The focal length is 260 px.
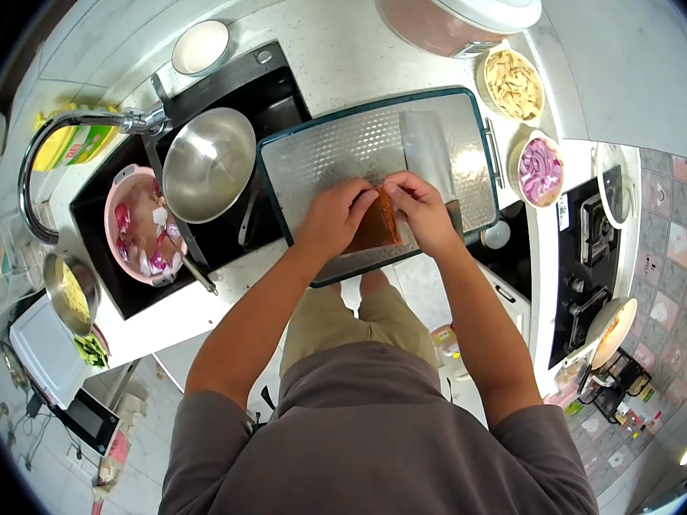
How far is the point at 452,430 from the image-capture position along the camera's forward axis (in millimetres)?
234

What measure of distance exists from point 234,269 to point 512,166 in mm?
619

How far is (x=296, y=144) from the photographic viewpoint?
1.364ft

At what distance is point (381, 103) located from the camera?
394 millimetres

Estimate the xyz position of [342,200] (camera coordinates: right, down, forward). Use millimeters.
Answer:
(-2, -76, 348)

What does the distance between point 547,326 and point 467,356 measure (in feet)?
1.921

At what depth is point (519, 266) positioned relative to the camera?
1.135 metres

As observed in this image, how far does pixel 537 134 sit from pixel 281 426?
664 millimetres

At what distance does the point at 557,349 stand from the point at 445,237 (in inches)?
47.16

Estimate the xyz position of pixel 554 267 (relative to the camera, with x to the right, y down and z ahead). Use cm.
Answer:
(59.6, 2.9, 57.2)

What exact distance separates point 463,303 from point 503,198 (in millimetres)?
317

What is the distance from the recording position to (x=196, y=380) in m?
0.249

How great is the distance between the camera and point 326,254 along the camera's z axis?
0.357m

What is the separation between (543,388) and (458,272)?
1.011m

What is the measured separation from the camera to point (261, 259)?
1.620ft

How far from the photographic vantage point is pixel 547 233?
1.746ft

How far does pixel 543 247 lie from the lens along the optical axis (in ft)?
1.797

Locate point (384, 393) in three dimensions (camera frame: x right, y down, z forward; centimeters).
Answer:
(4.7, 16.5, 28.6)
